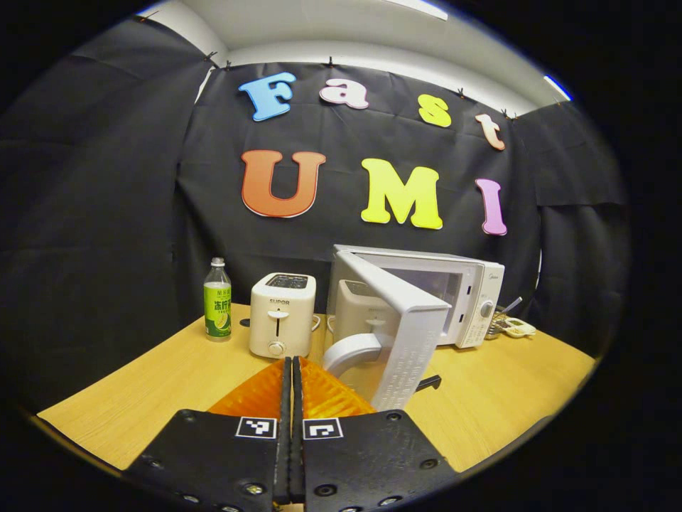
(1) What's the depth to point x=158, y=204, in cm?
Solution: Around 56.0 centimetres
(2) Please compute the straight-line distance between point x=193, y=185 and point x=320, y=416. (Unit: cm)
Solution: Around 86.4 centimetres
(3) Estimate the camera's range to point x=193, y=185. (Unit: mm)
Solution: Around 658 millimetres
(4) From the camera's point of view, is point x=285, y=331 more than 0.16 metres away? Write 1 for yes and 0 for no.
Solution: 1
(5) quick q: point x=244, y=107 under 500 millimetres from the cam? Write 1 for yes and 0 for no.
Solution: 0
